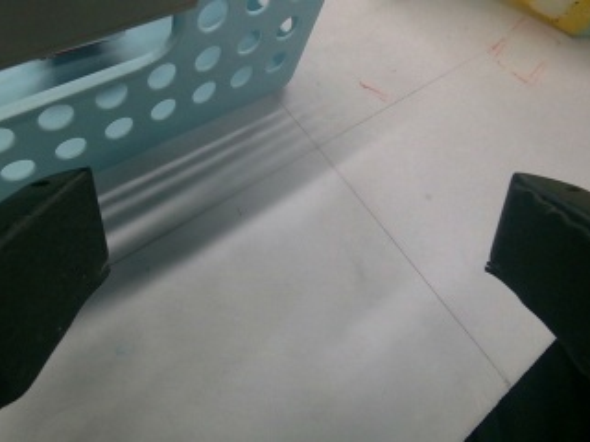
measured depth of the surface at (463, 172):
0.171 meters
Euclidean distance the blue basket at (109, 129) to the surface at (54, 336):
0.069 meters
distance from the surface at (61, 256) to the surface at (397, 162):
0.130 meters
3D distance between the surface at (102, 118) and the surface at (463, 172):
0.139 meters
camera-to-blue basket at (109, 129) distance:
0.115 meters
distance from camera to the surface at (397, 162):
0.165 meters
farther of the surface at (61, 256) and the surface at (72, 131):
the surface at (72, 131)
